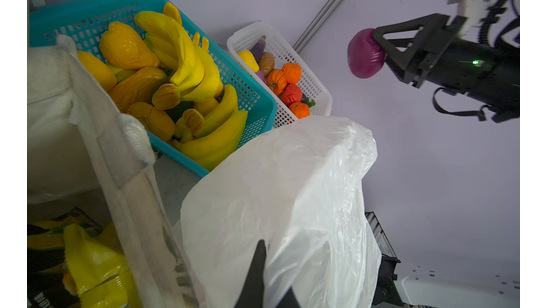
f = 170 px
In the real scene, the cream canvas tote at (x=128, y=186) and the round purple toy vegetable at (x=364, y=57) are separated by 14.3 in, point to point.
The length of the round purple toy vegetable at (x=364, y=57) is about 2.9 in.
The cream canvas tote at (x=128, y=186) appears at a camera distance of 4.6 in.
